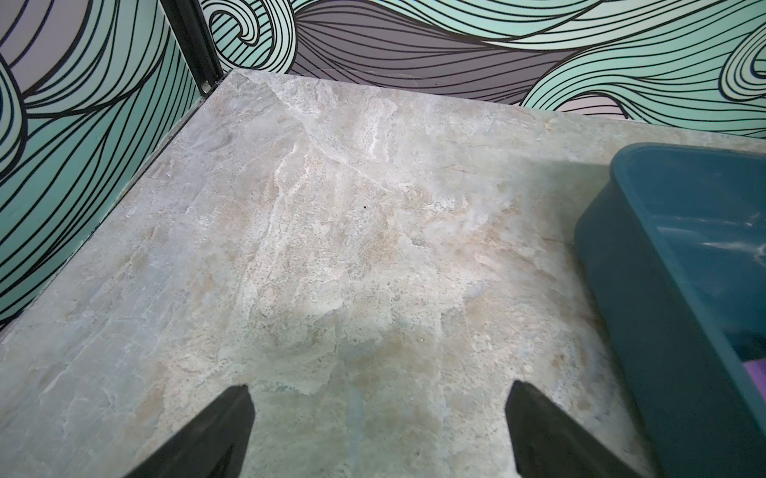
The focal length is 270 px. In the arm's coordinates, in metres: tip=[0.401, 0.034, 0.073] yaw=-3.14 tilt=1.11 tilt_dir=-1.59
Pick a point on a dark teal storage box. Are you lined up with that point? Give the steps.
Dark teal storage box: at (671, 230)
Going straight down, the gripper lands at: (372, 416)
Gap right in the picture: about 0.256 m
Gap up in the picture: about 0.129 m
Picture right, in the arm's axes = (cos(yaw), sin(yaw)) = (cos(-3.14), sin(-3.14)) = (-1.000, -0.002)
Picture up, in the arm's axes = (-sin(yaw), cos(yaw)) = (0.002, -1.000)
Move = gap right * picture right + gap up * picture up = 0.256 * (-1.000, -0.002) + 0.129 * (0.002, -1.000) = (-0.256, -0.130) m
Goal = tip + move = (0.401, 0.034) + (-0.256, -0.130) = (0.145, -0.096) m
Length of the move = sqrt((-0.256)^2 + (-0.130)^2) = 0.287 m
Lined up (within 0.02 m)? 0.287 >= 0.02, so no
